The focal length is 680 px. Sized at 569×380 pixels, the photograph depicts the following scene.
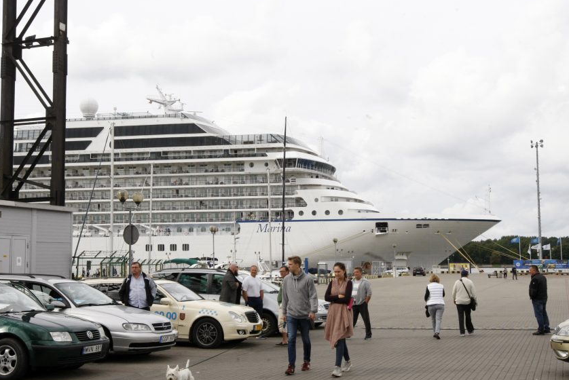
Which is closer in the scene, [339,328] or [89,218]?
[339,328]

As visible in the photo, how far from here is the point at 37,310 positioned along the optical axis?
32.4 feet

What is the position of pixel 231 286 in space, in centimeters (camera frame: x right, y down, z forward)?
(-110, 202, 1417)

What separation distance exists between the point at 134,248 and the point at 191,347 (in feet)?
167

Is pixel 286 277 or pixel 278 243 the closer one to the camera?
pixel 286 277

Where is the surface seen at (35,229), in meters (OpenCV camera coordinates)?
(-6.49, 1.02, 17.65)

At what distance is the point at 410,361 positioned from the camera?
11.0m

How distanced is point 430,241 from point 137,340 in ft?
169

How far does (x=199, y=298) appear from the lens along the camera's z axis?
13.8 metres

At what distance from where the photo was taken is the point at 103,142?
2545 inches

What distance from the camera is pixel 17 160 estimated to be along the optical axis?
66.9 metres

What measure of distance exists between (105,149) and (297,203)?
62.2 ft

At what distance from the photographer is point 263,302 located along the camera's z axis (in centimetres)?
1531

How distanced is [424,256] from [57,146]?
154 ft

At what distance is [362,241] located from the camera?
5793 cm

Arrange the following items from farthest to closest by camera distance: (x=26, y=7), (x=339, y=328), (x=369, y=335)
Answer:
(x=26, y=7), (x=369, y=335), (x=339, y=328)

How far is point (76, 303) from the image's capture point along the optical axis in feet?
36.8

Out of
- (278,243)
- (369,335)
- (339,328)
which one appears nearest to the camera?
(339,328)

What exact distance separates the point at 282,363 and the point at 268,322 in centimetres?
434

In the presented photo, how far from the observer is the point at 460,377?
9216 mm

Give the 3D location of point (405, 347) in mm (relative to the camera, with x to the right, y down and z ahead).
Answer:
(2332, 3025, 12946)

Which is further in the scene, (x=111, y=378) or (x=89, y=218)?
(x=89, y=218)

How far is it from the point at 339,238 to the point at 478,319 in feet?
126
